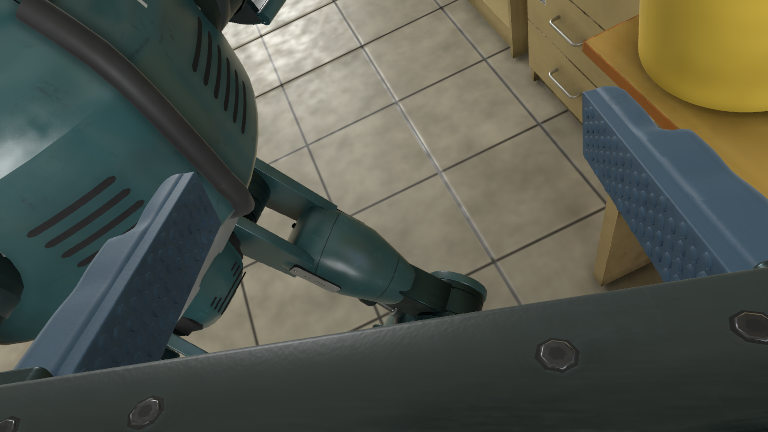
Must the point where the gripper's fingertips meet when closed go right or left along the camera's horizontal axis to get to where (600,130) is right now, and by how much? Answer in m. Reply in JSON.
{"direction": "right", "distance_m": 0.052}

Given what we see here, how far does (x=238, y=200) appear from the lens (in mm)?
352

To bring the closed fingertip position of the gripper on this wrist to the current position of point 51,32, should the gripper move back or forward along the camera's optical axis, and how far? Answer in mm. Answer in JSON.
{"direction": "forward", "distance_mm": 98}

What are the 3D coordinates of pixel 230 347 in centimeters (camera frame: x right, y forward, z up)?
(-42.0, 142.0, -36.0)

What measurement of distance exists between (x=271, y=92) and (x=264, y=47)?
278 mm

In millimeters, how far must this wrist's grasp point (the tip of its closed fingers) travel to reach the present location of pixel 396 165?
1465

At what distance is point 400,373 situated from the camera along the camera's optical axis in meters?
0.061

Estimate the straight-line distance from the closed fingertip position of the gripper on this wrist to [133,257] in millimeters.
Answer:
71

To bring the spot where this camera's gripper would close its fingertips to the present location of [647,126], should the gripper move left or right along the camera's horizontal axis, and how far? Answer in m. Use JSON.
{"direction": "right", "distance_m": 0.058}

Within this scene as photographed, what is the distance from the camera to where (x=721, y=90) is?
540mm

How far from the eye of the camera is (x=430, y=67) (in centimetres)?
180.0

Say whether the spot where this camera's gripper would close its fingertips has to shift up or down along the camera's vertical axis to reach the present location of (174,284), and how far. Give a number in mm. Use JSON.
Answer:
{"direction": "down", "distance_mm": 33}

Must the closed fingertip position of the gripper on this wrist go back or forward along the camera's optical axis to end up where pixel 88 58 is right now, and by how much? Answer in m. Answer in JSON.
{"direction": "forward", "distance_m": 0.105}

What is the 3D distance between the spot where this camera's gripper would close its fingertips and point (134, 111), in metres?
0.194

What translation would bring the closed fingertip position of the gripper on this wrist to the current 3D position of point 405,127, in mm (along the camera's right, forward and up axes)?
(69, 1531, 271)

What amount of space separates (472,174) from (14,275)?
52.11 inches

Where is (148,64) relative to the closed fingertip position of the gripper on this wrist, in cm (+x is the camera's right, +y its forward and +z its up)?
(-13.1, 13.6, 6.8)

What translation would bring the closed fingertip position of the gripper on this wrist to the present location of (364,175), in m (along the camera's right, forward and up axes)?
(-0.062, 1.469, 0.111)

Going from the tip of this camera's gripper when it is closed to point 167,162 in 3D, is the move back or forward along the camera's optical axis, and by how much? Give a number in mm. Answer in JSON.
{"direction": "forward", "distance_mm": 157}

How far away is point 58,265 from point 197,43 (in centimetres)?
16.0
